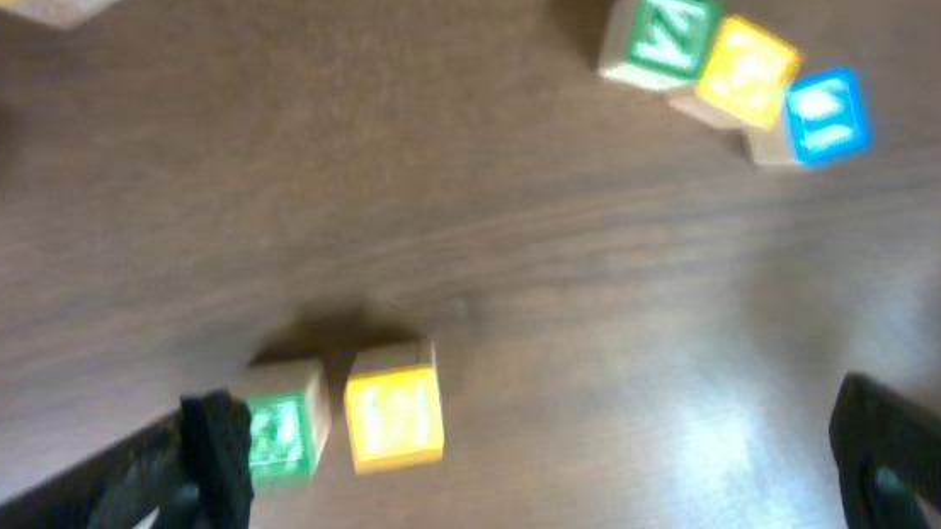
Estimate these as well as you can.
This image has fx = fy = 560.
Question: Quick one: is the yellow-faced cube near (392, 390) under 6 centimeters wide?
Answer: yes

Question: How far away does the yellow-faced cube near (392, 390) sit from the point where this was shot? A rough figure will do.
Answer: 19 centimeters

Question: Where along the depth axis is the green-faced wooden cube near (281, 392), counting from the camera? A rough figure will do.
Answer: 19 centimeters

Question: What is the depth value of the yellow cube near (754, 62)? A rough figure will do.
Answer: 20 centimeters

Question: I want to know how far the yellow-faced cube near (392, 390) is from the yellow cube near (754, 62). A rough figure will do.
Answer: 17 centimeters

